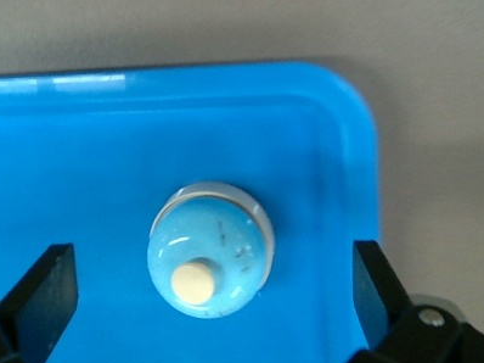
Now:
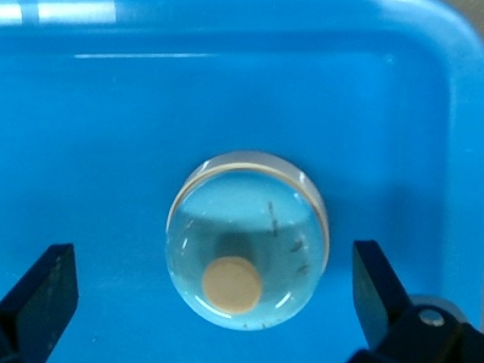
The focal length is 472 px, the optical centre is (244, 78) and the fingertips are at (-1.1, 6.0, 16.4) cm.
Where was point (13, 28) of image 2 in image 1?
[30, 96]
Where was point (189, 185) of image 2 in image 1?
[164, 209]
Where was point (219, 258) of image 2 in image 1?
[183, 263]
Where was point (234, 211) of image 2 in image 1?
[195, 228]
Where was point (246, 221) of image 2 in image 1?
[202, 235]
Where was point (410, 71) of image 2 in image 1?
[319, 119]
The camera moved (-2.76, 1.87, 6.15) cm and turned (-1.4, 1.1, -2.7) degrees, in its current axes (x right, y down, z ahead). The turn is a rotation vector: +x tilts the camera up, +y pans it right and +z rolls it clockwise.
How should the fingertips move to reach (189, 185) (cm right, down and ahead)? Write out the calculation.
Match in image 1: (164, 209)
Lens distortion: small
Corrected for the turn = (164, 209) rotated by (1.4, -1.1, 2.7) degrees = (149, 193)
Disparity in x = 149 − 189 = -40 px
Pixels from centre = 149 − 244 = -95 px
Depth = (focal length × move right − pixels from centre × move ahead) ÷ disparity = (472 × (-2.76) − (-95) × 6.15) ÷ (-40) = (-1302.72 − (-584.25)) ÷ (-40) = -718.47 ÷ (-40) = 18.0 cm
Right of the camera = (x − centre x) × depth ÷ focal length = (189 − 244) × 18.0 ÷ 472 = -2.1 cm
Down from the camera = (y − centre y) × depth ÷ focal length = (185 − 78) × 18.0 ÷ 472 = 4.1 cm
From the fingertips = (right, down, depth) − fingertips = (-2.1, 4.1, 18.0) − (-1.1, 6.0, 16.4) = (-1.0, -1.9, 1.6) cm
Between the fingers? no
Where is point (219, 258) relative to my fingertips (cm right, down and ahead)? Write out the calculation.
Match in image 1: (183, 263)
Lens distortion: small
Corrected for the turn = (183, 263) rotated by (1.4, -1.1, 2.7) degrees = (166, 247)
Disparity in x = 166 − 219 = -53 px
Pixels from centre = 166 − 244 = -78 px
Depth = (focal length × move right − pixels from centre × move ahead) ÷ disparity = (472 × (-2.76) − (-78) × 6.15) ÷ (-53) = (-1302.72 − (-479.7)) ÷ (-53) = -823.02 ÷ (-53) = 15.5 cm
Right of the camera = (x − centre x) × depth ÷ focal length = (219 − 244) × 15.5 ÷ 472 = -0.8 cm
Down from the camera = (y − centre y) × depth ÷ focal length = (258 − 78) × 15.5 ÷ 472 = 5.9 cm
From the fingertips = (right, down, depth) − fingertips = (-0.8, 5.9, 15.5) − (-1.1, 6.0, 16.4) = (0.3, -0.1, -0.9) cm
Between the fingers? yes
